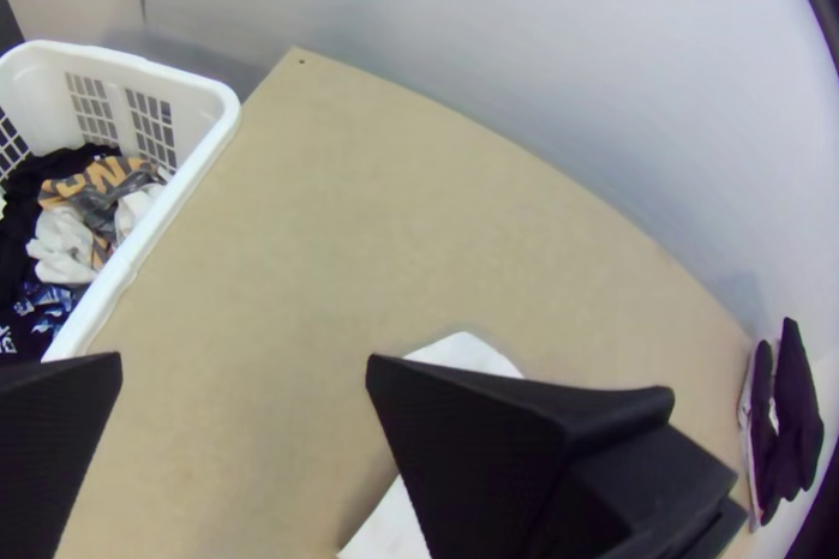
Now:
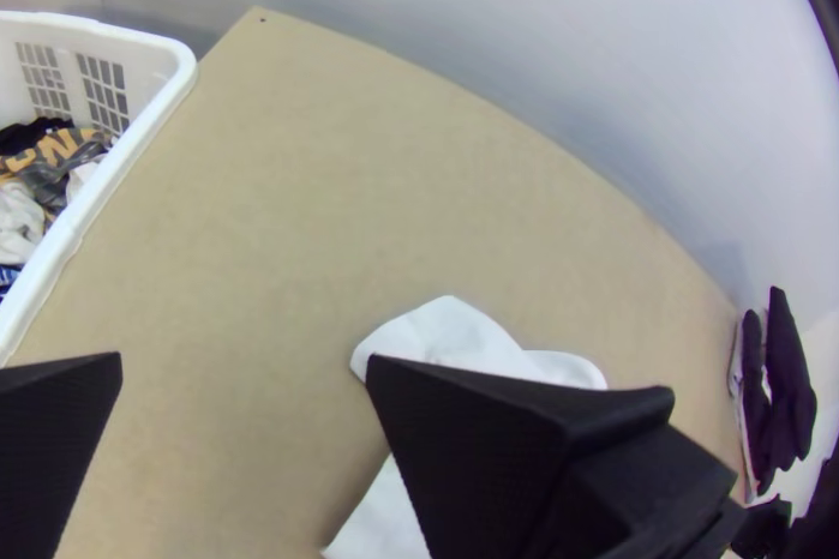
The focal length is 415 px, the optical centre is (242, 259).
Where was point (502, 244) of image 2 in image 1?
[517, 283]
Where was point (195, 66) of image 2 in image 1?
[239, 109]
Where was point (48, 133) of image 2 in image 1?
[96, 160]
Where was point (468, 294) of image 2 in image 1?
[483, 330]
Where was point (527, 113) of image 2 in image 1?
[552, 148]
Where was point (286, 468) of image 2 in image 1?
[310, 480]
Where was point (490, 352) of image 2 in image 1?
hidden
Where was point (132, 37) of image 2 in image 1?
[179, 78]
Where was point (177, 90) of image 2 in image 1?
[223, 133]
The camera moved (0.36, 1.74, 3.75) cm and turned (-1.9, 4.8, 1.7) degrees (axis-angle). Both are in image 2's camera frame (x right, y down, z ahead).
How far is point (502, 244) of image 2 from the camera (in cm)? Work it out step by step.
Same point in image 1: (517, 283)
Lens distortion: too large to triangulate
Depth by eye ≈ 31.6 cm
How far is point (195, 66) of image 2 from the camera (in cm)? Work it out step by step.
Same point in image 1: (239, 109)
Lens distortion: too large to triangulate
Depth by eye ≈ 36.8 cm
